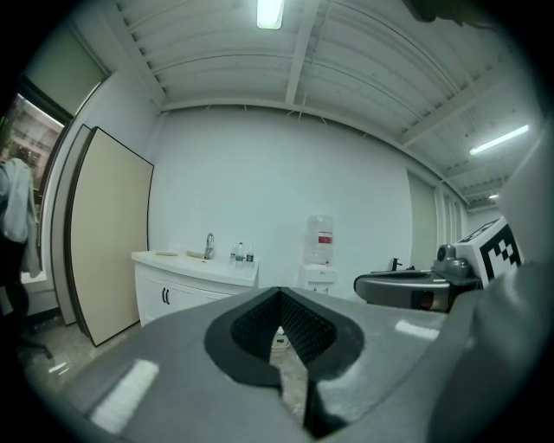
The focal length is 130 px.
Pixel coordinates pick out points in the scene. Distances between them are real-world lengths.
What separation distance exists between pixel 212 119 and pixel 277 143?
0.96 meters

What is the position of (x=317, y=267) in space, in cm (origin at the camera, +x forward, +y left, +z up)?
(104.3, -32.4, -38.8)

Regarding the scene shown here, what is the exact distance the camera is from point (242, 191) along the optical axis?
130.3 centimetres

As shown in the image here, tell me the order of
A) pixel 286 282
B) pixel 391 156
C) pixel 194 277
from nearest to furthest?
pixel 194 277 → pixel 286 282 → pixel 391 156

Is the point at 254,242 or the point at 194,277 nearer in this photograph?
the point at 194,277

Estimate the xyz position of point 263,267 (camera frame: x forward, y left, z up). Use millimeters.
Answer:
(1251, 151, -458)

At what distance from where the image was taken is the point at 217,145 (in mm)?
1327

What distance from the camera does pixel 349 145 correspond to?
58.66 inches

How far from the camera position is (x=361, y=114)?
1295 mm

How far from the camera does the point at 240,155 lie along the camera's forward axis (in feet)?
4.39

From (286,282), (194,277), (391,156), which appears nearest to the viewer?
(194,277)

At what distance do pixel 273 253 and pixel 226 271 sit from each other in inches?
20.55

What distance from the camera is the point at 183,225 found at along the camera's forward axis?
1.21m

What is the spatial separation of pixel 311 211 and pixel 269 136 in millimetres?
1020

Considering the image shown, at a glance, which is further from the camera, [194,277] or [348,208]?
[348,208]

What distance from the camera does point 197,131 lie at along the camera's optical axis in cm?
132.1

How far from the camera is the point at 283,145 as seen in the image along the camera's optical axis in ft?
4.58

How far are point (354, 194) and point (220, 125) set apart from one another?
187.2cm

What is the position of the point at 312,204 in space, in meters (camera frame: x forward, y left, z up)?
(1.356, -0.363, 0.184)

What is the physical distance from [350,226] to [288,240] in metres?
0.73

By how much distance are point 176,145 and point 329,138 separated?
78.20 inches

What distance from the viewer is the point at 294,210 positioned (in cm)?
133.2
